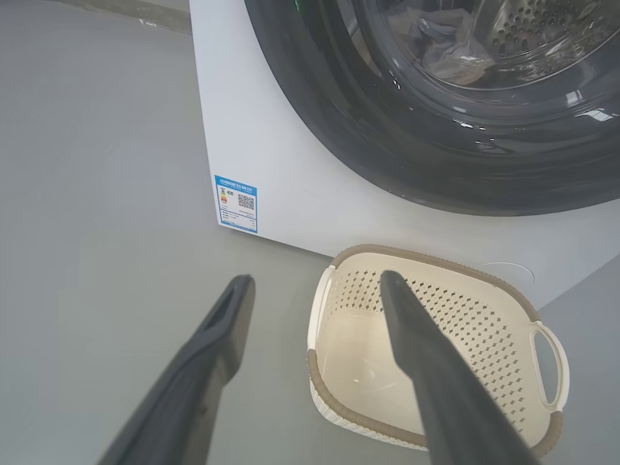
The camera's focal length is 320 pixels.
> camera distance: the blue sticker at x=236, y=204 less than the basket at x=427, y=262? Return a boolean.
false
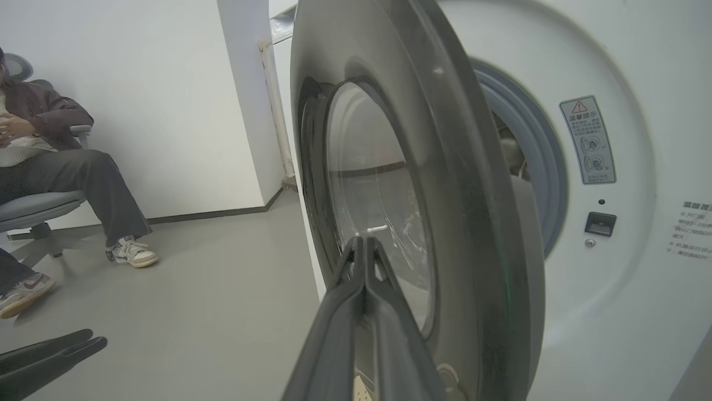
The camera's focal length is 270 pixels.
> camera distance: pixel x=148, y=159 less than pixel x=291, y=346? Return a boolean.
false
